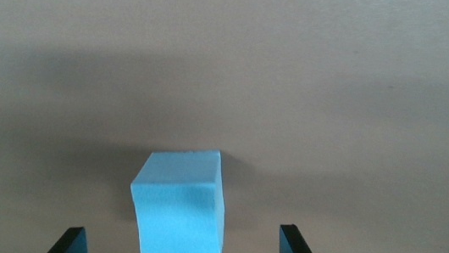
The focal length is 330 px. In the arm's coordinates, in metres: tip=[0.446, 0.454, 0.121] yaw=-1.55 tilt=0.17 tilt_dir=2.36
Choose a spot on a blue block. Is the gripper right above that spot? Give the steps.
Blue block: pixel (178, 197)
Where the gripper would land: (197, 188)
Error right in the picture ≈ -0.012 m
Error up in the picture ≈ -0.006 m
Picture right, in the arm's axes = (cos(yaw), sin(yaw)) = (cos(-1.55), sin(-1.55)) = (0.021, -1.000)
Picture up, in the arm's axes = (-sin(yaw), cos(yaw)) = (1.000, 0.021)
Move = error right · picture right + error up · picture up = -0.012 · (0.021, -1.000) + (-0.006) · (1.000, 0.021) = (-0.006, 0.012) m
New position = tip + move = (0.446, 0.454) + (-0.006, 0.012) = (0.440, 0.466) m
Length of the move = √((-0.006)² + 0.012²) = 0.013 m
Lined up (within 0.02 m)? 0.013 < 0.02, so yes
